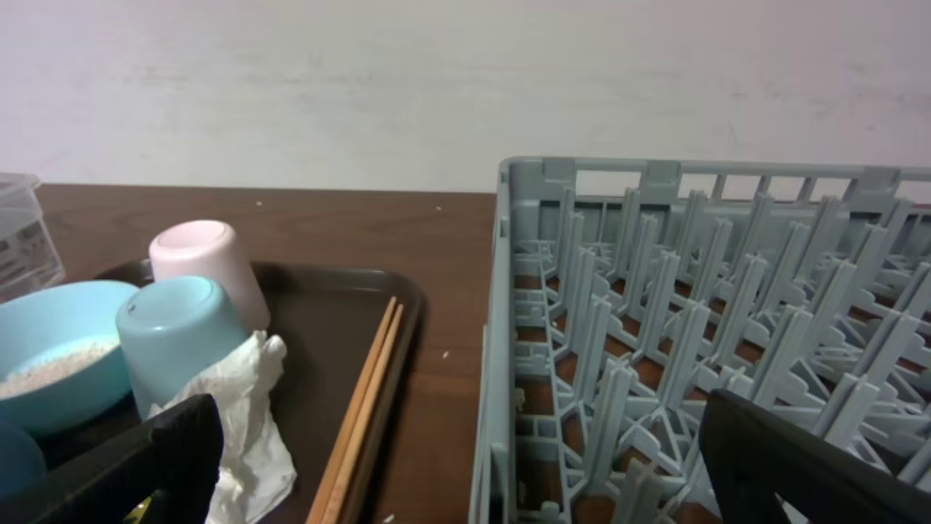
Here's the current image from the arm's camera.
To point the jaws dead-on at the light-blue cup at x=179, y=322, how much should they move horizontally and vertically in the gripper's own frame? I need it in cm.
left 15.0cm, down 6.2cm
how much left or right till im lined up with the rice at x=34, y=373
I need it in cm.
left 29.8cm
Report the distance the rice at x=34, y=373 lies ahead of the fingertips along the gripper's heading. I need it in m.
0.189m
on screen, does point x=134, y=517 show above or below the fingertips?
below
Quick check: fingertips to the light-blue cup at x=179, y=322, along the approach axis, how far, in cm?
14.0cm
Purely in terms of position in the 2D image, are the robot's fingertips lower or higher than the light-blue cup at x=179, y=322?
lower
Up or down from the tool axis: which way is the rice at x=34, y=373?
down
